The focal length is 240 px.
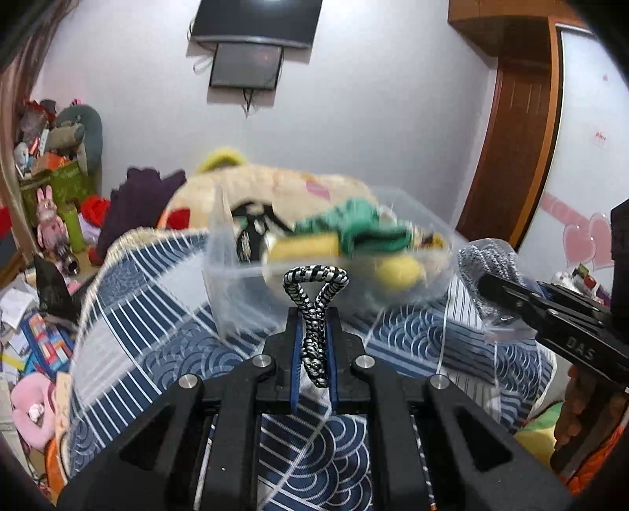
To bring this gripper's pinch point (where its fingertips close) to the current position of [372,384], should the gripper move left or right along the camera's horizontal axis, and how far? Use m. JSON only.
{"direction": "right", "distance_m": 0.018}

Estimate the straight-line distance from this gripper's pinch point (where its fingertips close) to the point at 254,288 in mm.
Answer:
64

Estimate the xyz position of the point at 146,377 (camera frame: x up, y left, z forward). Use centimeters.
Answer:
(-9.8, 13.5, 13.9)

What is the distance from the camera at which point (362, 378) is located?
72 millimetres

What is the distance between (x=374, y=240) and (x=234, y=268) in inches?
4.13

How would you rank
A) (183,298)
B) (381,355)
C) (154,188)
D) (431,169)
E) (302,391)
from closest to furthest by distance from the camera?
(302,391), (381,355), (183,298), (154,188), (431,169)

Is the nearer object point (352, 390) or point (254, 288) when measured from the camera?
point (352, 390)

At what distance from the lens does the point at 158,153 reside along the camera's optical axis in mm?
1192

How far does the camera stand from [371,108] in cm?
141.3

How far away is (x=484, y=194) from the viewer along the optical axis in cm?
177.6

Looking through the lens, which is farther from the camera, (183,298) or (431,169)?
(431,169)

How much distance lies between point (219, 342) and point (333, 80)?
1608 millimetres

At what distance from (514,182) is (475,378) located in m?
2.103

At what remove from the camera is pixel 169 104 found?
1048 millimetres

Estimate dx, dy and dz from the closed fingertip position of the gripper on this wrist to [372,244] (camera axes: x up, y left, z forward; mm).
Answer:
(42, -44, 50)

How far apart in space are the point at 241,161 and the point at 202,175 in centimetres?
72.7

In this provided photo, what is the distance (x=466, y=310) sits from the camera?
243mm

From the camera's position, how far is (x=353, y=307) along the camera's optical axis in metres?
0.229

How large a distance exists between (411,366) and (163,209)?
0.690m

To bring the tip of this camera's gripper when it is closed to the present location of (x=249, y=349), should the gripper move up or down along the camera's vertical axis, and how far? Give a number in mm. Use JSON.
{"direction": "down", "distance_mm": 43}

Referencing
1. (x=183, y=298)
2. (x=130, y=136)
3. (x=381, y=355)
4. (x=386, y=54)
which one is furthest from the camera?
(x=386, y=54)

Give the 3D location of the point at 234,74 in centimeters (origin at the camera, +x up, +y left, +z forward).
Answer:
(101.5, 45.6, 102.5)

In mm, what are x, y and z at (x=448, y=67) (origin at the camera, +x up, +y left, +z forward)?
(1536, -1095, 1303)

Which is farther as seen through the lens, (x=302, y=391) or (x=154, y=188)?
(x=154, y=188)

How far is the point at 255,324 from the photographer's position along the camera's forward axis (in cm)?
20.4

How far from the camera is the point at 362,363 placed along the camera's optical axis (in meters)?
0.076

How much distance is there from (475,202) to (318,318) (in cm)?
240.3
